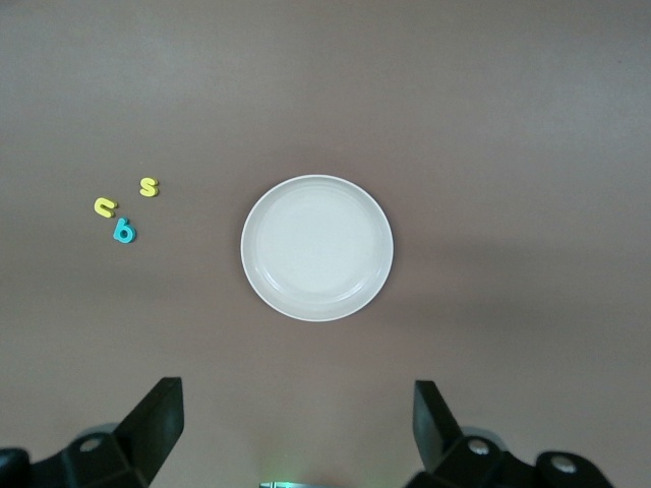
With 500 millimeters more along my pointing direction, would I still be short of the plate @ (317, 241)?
No.
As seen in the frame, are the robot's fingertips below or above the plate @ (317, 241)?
Below.
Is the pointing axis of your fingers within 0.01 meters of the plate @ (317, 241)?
No.
